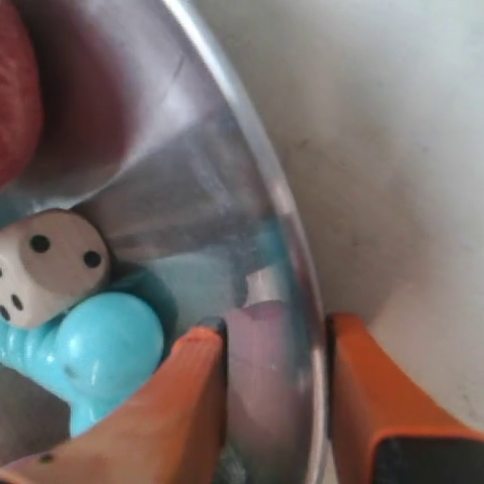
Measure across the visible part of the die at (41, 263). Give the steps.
Physical span ~ 2.6 cm
Edge pixels: (16, 221), (68, 308)
Span in the image = sqrt((68 - 16)**2 + (308 - 221)**2) = 101 px
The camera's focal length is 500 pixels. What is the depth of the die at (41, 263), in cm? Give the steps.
Distance = focal length * physical span / span in the image = 500 * 2.6 / 101 = 12.9 cm
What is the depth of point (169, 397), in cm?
8.0
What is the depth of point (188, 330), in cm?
14.0
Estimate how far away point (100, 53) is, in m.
0.120
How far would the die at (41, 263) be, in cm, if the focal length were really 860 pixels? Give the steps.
Distance = focal length * physical span / span in the image = 860 * 2.6 / 101 = 22.1 cm
